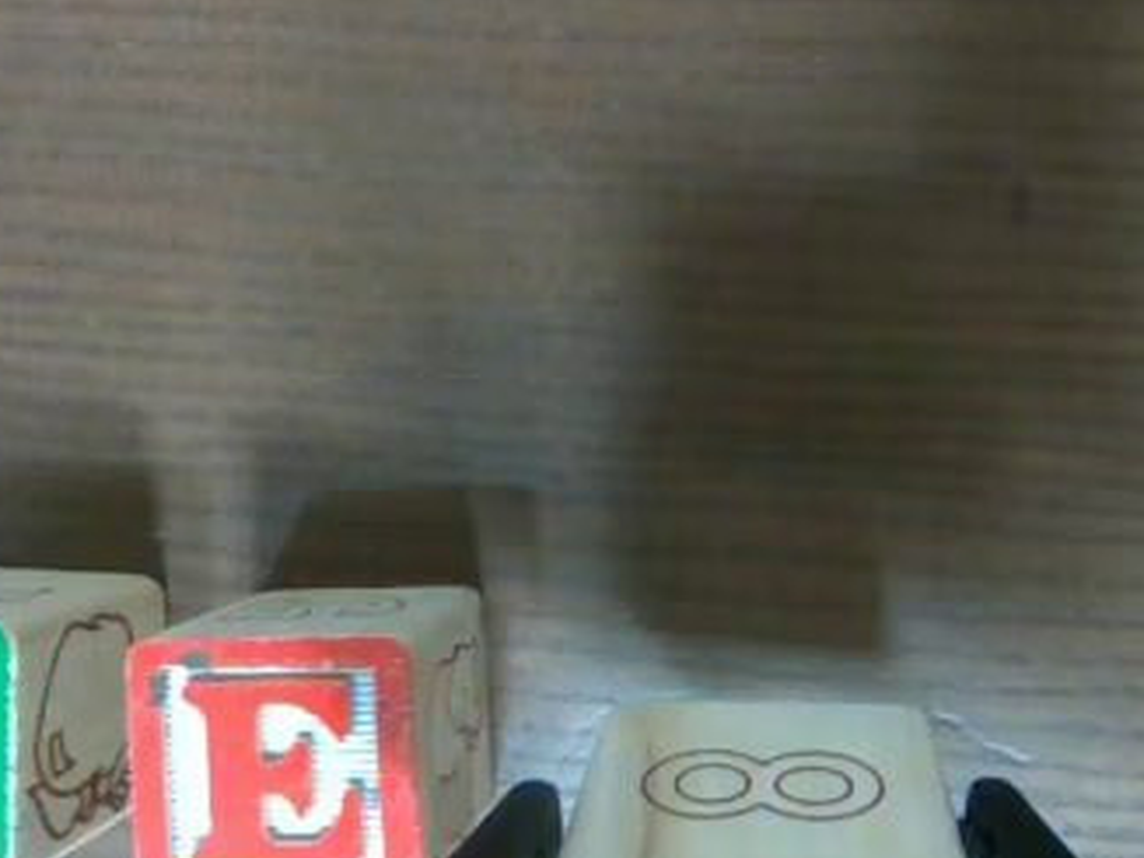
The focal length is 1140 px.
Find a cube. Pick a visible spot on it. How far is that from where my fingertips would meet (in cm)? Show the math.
Where the fingertips would meet: pixel (728, 852), depth ≈ 9.5 cm
Cube: pixel (306, 698), depth ≈ 11.6 cm
Forward = object depth - fingertip depth = 11.6 - 9.5 = 2.1 cm
Right of the fingertips ≈ -4.3 cm
Down from the fingertips ≈ -0.8 cm
Straight-line distance = √(forward² + right² + down²) = √(2.1² + (-4.3)² + (-0.8)²) = 4.9 cm
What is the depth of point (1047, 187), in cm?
14.0
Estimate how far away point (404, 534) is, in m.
0.145
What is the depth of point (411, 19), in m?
0.142
